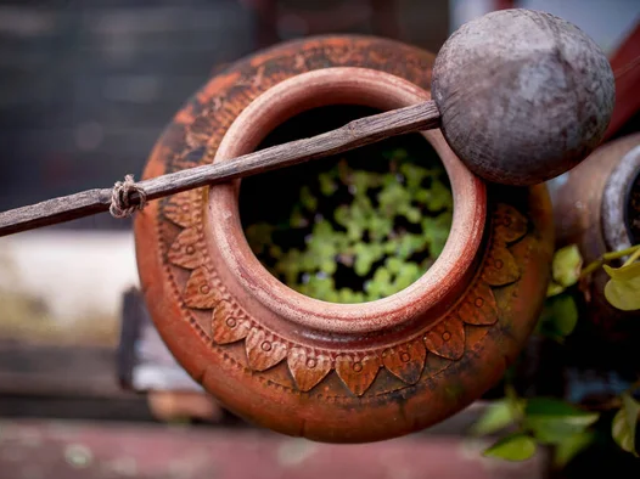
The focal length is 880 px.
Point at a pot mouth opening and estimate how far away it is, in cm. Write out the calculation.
Position in the image: (307, 306)
Edge pixels: (243, 110), (441, 314)
Apparent size = √((441 - 243)² + (314 - 110)²) = 284 px
True size ≈ 20.0 cm
Distance = focal length × true size / apparent size = 880 × 20.0 / 284 = 62.0 cm
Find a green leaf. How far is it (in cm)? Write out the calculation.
Position in the image: (556, 420)
Edge pixels: (526, 417), (594, 422)
Apparent size = √((594 - 526)² + (422 - 417)²) = 68 px
True size ≈ 5.8 cm
Distance = focal length × true size / apparent size = 880 × 5.8 / 68 = 75.1 cm
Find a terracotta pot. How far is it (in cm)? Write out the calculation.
Position in the image: (318, 336)
Edge pixels: (168, 128), (489, 387)
Apparent size = √((489 - 168)² + (387 - 128)²) = 412 px
True size ≈ 30.3 cm
Distance = focal length × true size / apparent size = 880 × 30.3 / 412 = 64.7 cm
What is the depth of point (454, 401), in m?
0.65
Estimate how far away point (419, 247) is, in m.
0.75
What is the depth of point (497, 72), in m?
0.58
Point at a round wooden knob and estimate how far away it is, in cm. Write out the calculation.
Position in the image: (522, 96)
Edge pixels: (434, 69), (607, 120)
Apparent size = √((607 - 434)² + (120 - 69)²) = 180 px
True size ≈ 12.0 cm
Distance = focal length × true size / apparent size = 880 × 12.0 / 180 = 58.7 cm
